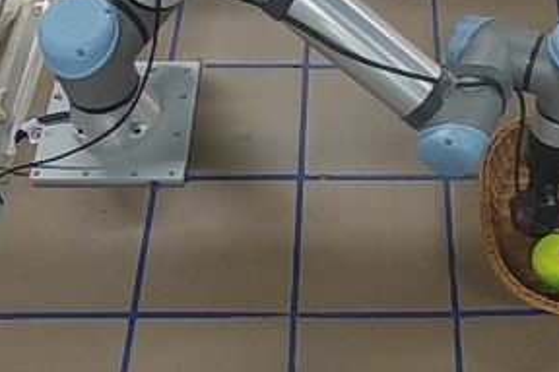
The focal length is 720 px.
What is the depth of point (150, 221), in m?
1.15
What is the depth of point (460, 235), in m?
1.13
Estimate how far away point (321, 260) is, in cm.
110.8
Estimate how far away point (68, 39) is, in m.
1.02
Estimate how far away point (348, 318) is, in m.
1.06
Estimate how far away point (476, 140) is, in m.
0.81
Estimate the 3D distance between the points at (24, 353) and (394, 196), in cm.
60.1
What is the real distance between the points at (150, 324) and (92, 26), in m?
0.44
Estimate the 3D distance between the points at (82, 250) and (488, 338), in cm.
63.7
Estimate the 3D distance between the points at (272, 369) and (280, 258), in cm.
17.6
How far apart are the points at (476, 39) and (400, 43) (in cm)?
13.3
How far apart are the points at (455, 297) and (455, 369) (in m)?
0.11
